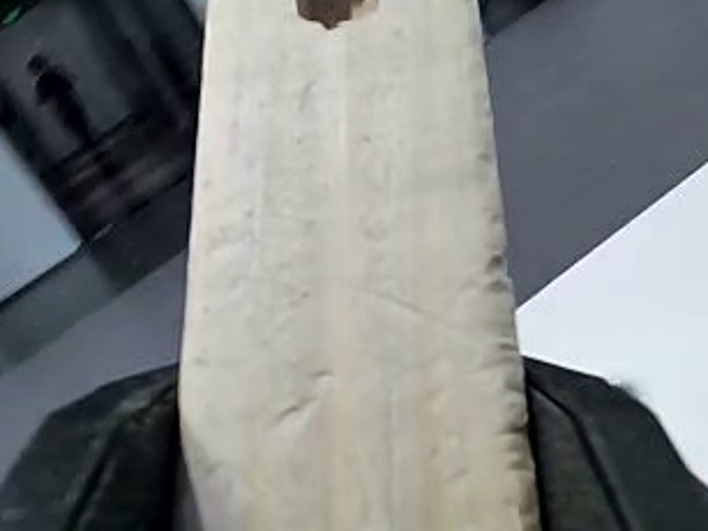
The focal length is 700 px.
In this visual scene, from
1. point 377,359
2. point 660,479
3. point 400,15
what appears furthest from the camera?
point 400,15

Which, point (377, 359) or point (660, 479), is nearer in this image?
point (660, 479)

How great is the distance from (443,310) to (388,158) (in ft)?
0.08

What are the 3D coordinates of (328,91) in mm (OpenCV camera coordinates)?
(-3, -24, 103)

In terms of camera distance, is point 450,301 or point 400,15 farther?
point 400,15

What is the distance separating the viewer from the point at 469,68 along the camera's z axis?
102mm

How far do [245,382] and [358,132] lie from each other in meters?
0.04

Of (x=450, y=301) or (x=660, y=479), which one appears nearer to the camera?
(x=660, y=479)

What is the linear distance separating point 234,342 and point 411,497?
0.093 ft

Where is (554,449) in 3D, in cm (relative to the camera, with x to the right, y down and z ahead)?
(2.1, 1.9, 7.0)

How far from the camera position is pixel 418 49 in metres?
0.10

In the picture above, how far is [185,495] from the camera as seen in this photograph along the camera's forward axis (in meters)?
0.07

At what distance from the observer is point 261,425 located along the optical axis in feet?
0.25

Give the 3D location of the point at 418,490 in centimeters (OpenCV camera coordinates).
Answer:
(0.7, 2.4, 7.1)

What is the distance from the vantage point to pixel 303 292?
0.09 metres

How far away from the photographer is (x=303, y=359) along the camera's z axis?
81mm

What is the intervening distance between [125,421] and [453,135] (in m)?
0.06

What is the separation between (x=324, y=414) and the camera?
7.7 cm

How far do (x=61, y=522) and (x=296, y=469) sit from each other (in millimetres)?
24

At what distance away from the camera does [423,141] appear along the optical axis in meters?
0.10

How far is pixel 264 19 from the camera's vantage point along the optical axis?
0.361 ft

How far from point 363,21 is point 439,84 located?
0.02 m

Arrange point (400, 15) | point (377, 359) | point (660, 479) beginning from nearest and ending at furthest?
point (660, 479) < point (377, 359) < point (400, 15)
